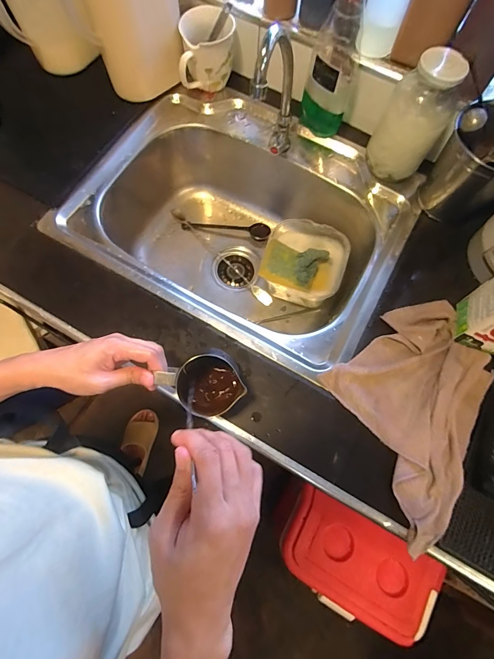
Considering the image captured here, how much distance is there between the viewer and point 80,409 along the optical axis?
123.4cm

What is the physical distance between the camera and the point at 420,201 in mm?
594

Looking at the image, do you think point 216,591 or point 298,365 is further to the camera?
point 298,365

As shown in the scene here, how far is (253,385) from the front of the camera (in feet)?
1.557

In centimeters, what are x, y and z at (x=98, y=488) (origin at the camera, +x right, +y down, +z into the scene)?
(-16.4, 17.6, 36.9)

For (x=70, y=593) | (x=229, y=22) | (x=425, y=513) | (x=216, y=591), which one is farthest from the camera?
(x=229, y=22)

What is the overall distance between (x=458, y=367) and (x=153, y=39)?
0.744 m

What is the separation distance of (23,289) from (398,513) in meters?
0.620

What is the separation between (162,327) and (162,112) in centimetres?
45.9

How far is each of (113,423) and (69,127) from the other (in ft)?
3.562

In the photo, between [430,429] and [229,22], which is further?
[229,22]

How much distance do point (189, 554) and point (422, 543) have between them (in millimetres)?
332

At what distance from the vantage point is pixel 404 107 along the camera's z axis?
19.76 inches

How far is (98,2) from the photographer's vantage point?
20.08 inches

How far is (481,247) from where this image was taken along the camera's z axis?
521 mm

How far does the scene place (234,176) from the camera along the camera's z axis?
2.594 ft

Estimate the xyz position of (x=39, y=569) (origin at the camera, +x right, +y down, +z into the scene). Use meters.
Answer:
(-0.165, 0.191, 0.266)

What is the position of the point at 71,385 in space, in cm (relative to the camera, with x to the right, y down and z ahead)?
(-18.9, 6.0, 35.9)

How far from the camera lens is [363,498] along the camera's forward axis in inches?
17.02

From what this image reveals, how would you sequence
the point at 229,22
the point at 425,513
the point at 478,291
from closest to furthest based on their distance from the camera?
the point at 425,513, the point at 478,291, the point at 229,22

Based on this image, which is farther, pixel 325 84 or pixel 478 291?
pixel 325 84

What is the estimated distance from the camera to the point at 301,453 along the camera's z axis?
1.471ft

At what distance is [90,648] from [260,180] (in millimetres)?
779
